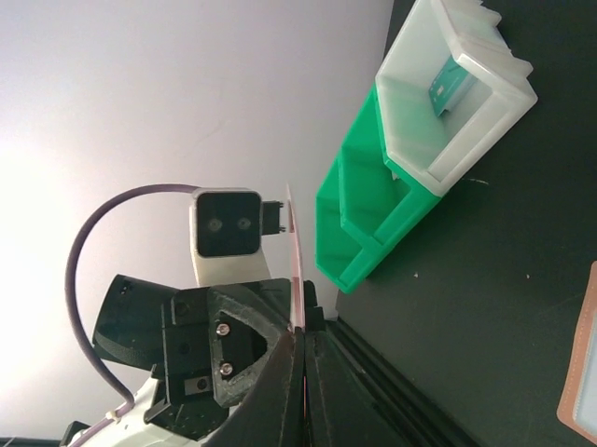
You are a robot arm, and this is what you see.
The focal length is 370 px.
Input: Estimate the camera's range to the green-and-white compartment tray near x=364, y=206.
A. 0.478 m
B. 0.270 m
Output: A
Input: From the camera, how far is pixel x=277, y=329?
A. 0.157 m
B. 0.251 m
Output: A
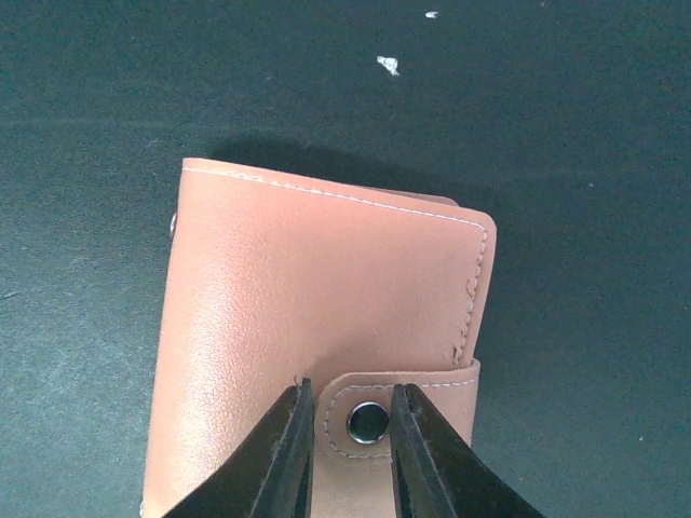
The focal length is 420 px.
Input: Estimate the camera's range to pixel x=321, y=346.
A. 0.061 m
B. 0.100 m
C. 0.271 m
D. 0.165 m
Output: B
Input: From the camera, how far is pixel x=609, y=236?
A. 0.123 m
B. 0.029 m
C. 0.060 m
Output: A
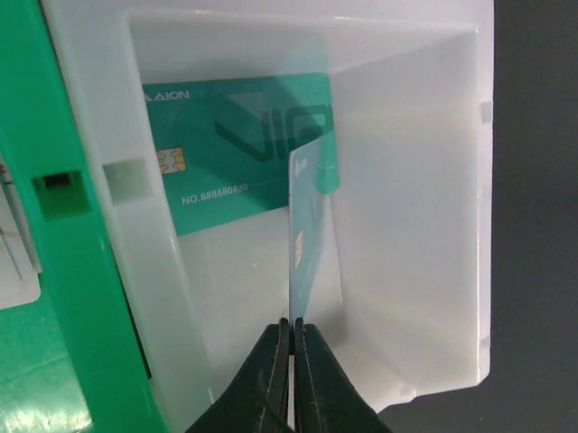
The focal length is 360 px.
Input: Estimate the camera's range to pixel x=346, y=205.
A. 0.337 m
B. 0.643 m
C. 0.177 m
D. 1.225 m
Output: C
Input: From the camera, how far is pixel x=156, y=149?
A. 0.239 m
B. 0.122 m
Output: B
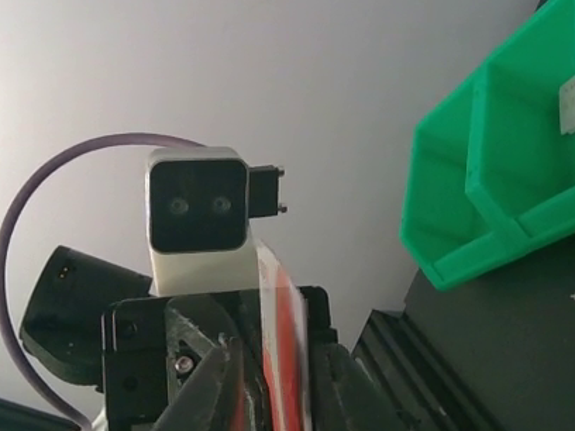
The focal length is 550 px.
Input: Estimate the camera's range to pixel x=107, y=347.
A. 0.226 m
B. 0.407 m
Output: A
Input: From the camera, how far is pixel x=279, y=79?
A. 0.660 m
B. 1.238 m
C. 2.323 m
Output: A
